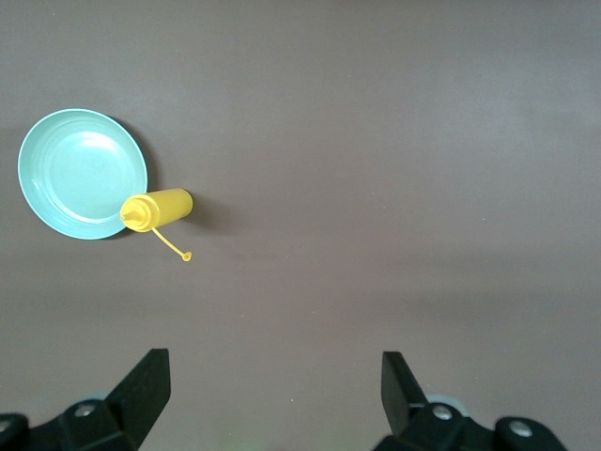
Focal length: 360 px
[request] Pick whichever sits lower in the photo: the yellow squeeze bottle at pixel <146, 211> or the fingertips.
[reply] the fingertips
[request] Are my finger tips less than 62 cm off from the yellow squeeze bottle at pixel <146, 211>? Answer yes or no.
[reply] yes
